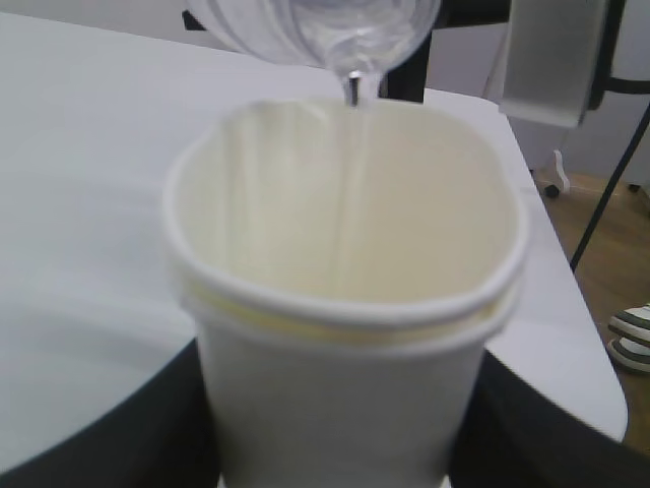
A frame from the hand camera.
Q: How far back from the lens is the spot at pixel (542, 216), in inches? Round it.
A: 14 in
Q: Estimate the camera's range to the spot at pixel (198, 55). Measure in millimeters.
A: 524 mm
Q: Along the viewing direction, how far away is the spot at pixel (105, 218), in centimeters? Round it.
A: 29 cm
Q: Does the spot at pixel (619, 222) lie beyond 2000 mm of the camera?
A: no
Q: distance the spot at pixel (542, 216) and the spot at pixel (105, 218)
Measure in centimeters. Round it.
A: 29 cm
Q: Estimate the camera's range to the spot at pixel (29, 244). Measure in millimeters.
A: 260 mm
